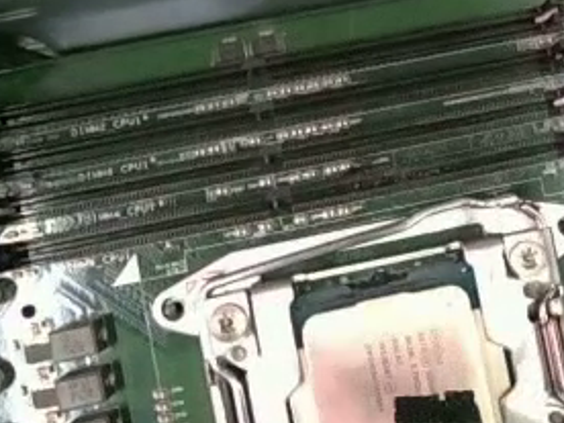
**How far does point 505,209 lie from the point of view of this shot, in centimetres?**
18.6 cm

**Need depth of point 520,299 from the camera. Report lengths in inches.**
7.2 in

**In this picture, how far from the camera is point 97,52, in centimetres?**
19.4 cm

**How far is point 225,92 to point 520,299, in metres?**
0.083 m

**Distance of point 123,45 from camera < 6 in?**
No

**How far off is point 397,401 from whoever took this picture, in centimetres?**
15.9 cm

